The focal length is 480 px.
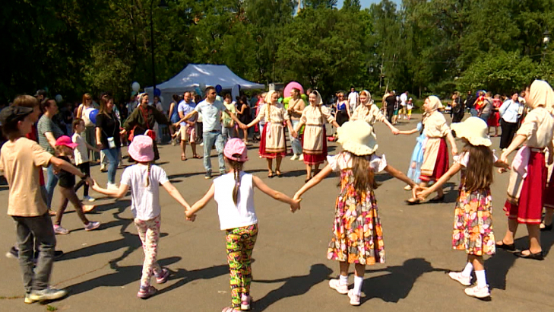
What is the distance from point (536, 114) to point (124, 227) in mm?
5863

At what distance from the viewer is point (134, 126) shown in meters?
9.56

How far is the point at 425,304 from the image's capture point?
16.0 feet

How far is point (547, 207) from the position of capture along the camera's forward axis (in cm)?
735

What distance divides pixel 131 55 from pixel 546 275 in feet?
99.1

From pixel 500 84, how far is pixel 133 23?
29909mm

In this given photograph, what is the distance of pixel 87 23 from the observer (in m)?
21.5

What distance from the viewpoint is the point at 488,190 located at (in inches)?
202

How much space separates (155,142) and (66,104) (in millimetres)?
13394

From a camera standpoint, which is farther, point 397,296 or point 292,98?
point 292,98

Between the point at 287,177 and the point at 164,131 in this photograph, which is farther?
the point at 164,131

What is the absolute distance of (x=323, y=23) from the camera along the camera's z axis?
50.6 meters

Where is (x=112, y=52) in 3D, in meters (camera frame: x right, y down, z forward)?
(-10.59, -6.57, 30.65)

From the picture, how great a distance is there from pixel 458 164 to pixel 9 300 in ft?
16.0

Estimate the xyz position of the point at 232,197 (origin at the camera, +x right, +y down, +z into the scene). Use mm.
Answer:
(-395, 367, 4232)

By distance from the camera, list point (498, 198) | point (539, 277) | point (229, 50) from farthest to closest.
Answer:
1. point (229, 50)
2. point (498, 198)
3. point (539, 277)

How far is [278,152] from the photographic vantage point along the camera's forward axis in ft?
38.1

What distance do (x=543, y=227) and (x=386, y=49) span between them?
61.2 m

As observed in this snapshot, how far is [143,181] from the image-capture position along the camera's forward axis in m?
4.88

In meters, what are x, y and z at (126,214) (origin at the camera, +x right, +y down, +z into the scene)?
(-2.61, 1.02, 8.13)

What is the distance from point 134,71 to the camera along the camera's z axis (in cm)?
3186

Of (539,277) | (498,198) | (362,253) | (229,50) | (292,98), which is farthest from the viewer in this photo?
(229,50)

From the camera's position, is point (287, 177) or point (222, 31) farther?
point (222, 31)
